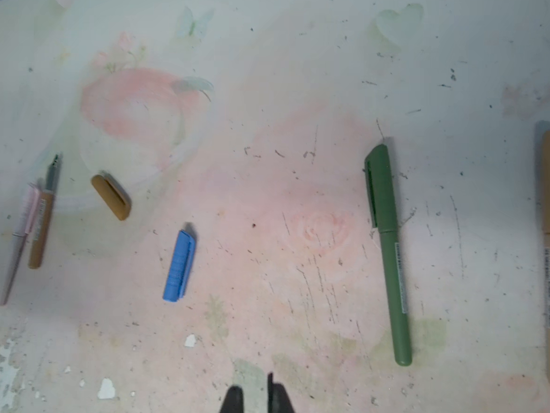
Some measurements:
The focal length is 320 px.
- If the robot's leftward approach in the camera view was meant to end in line with the blue pen cap near (183, 256), which error did it make, stopped short or overshot?
- stopped short
- Spin the picture a full turn in its own plane. Which side of the green pen near (380, 182) is the blue pen cap near (183, 256) on then, left or right?
- left
- To stretch a string straight from the camera to one object, which needs the shorter string, the pale pink pen near (33, 194) or the green pen near (380, 182)?
- the green pen
- To widen the gap between the green pen near (380, 182) and the pale pink pen near (33, 194) by nudging only the pale pink pen near (33, 194), which side of the pale pink pen near (33, 194) do you touch, left or right, in the camera's view?
- right
